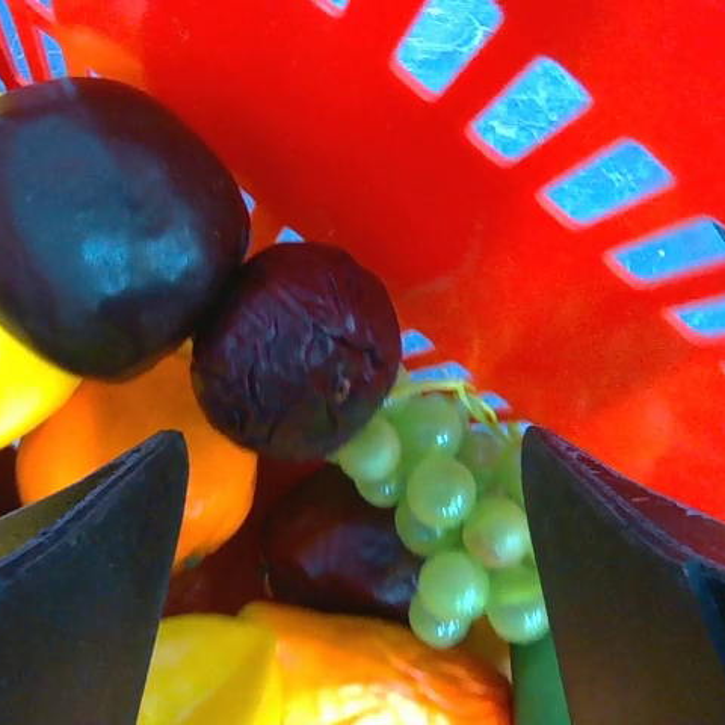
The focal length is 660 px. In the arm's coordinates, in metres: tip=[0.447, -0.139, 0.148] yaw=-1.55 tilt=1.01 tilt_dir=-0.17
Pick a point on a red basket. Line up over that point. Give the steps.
Red basket: pixel (686, 257)
Where the gripper would land: (351, 446)
Gap right in the picture ≈ 0.034 m
Gap up in the picture ≈ 0.030 m
Picture right, in the arm's axes = (cos(yaw), sin(yaw)) = (cos(-1.55), sin(-1.55)) = (0.021, -1.000)
Picture up, in the arm's axes = (-sin(yaw), cos(yaw)) = (1.000, 0.021)
Move = gap right * picture right + gap up * picture up = 0.034 * (0.021, -1.000) + 0.030 * (1.000, 0.021) = (0.031, -0.033) m
Goal = tip + move = (0.447, -0.139) + (0.031, -0.033) = (0.478, -0.172) m
Length of the move = sqrt(0.031^2 + (-0.033)^2) = 0.045 m
Already lined up (within 0.02 m)? 0.045 >= 0.02, so no
